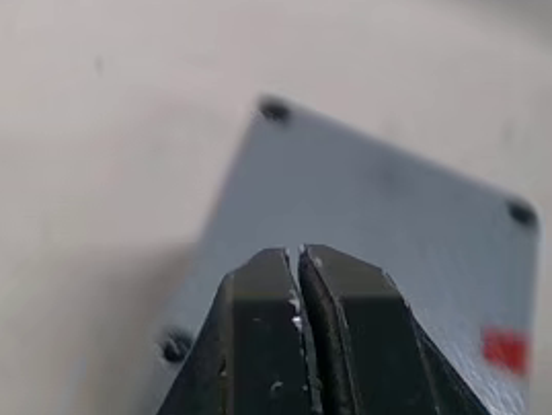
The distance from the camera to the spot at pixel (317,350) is 3.0 in.
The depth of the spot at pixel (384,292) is 3.1 in.
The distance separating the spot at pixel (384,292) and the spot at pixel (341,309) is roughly 0.2 in.
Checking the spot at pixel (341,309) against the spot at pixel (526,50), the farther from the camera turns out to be the spot at pixel (526,50).
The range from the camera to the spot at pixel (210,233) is 6.1 in.
